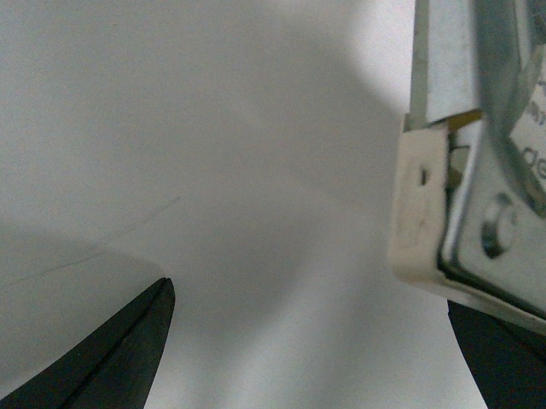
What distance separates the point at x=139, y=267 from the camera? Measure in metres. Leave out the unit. 0.099
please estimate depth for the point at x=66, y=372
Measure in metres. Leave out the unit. 0.064
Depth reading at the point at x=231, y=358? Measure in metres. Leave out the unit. 0.115
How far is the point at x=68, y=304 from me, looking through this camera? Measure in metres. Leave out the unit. 0.091
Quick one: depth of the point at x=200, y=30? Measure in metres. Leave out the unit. 0.106
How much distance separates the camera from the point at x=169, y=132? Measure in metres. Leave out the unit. 0.101
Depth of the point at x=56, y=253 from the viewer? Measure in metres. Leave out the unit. 0.089
